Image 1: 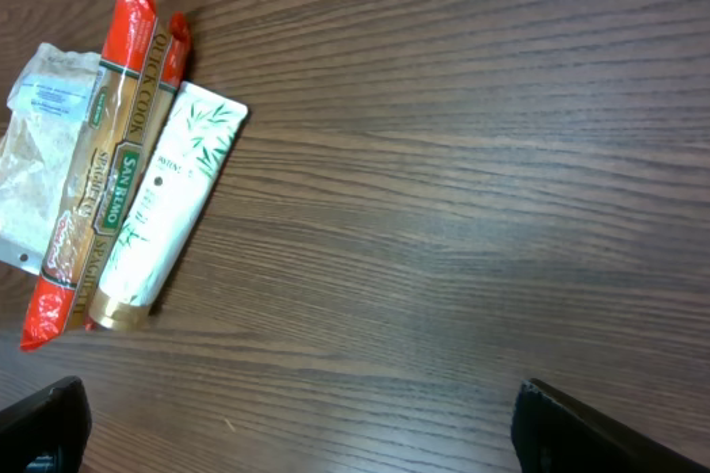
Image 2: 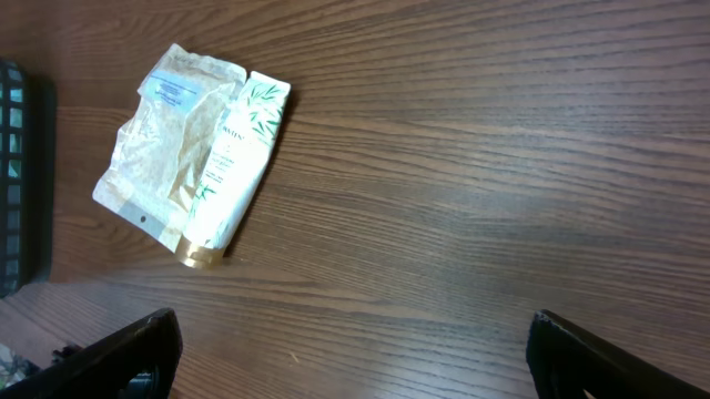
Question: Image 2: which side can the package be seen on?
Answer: left

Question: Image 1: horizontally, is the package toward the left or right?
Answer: left

